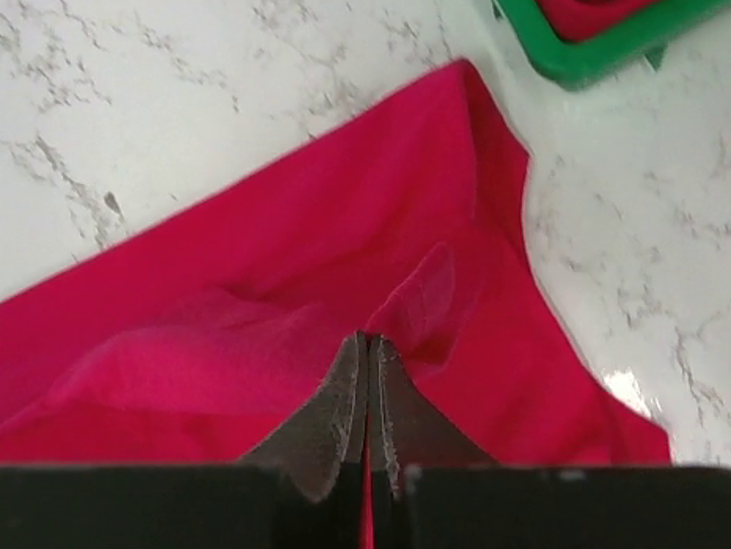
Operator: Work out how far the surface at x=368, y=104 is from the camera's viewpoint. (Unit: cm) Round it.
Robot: about 31 centimetres
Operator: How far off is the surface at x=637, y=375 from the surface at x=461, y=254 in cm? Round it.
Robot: about 9 centimetres
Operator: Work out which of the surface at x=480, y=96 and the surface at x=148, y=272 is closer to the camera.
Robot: the surface at x=480, y=96
